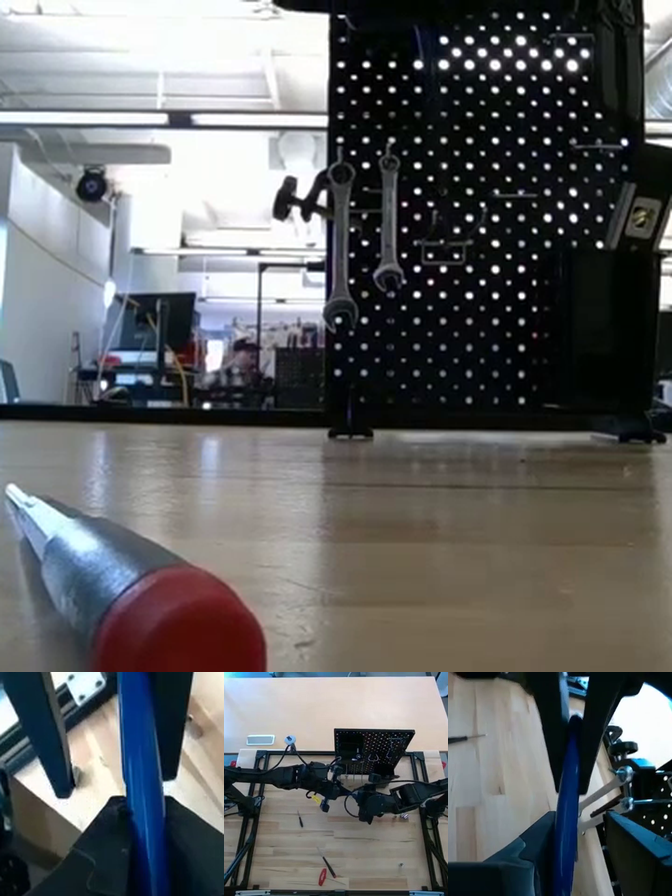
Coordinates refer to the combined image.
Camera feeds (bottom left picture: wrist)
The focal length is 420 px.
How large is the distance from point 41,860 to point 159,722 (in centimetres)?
26.8

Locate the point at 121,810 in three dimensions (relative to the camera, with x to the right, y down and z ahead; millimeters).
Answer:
(2, 6, 95)

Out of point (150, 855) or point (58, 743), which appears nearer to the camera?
point (150, 855)

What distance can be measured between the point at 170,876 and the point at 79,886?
0.084 ft

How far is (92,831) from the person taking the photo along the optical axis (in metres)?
0.084

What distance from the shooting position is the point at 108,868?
6.9cm

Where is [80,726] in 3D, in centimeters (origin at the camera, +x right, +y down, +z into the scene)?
(-4.4, -8.1, 58.0)

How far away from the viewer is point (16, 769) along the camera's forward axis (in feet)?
1.994

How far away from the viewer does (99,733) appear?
55.3cm

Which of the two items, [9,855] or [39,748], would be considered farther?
[9,855]

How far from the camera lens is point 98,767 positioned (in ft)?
1.723

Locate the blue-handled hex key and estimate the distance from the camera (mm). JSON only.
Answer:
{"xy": [143, 798], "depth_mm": 89}

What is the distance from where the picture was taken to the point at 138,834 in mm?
85

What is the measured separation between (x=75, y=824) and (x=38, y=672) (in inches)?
16.05

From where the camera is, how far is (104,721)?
557 mm

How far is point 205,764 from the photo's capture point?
0.441 m

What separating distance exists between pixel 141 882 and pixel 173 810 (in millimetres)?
21

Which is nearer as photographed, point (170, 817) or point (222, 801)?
point (170, 817)
